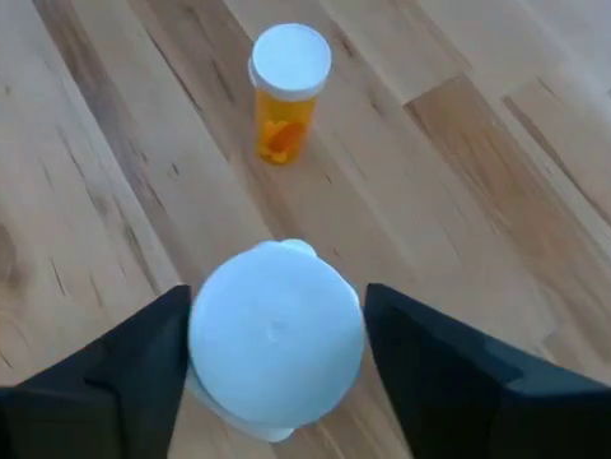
### Please work out how wide the orange vial is.
2.3 centimetres

### please estimate depth for the orange vial
13.8 centimetres

### How far from the camera would you say the cap is?
9.1 centimetres

